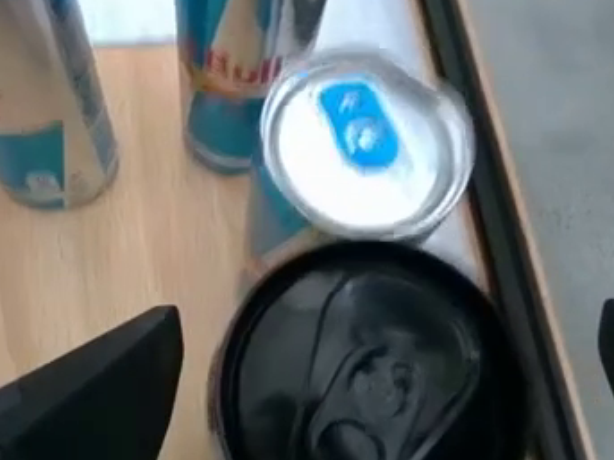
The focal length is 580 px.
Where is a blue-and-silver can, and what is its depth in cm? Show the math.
Location: (366, 158)
Endpoints: (255, 163), (467, 177)
Size in pixels = sqrt((467 - 255)^2 + (177 - 163)^2) = 212 px
Real size: about 5.1 cm
Depth = focal length * real size / size in pixels = 580 * 5.1 / 212 = 14.0 cm
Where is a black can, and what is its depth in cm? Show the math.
Location: (369, 417)
Endpoints: (210, 402), (527, 402)
Size in pixels = 527 - 210 = 317 px
Real size: about 5.4 cm
Depth = focal length * real size / size in pixels = 580 * 5.4 / 317 = 9.9 cm
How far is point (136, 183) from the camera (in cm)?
26.6
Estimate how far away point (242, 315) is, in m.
0.099
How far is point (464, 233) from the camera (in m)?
0.337
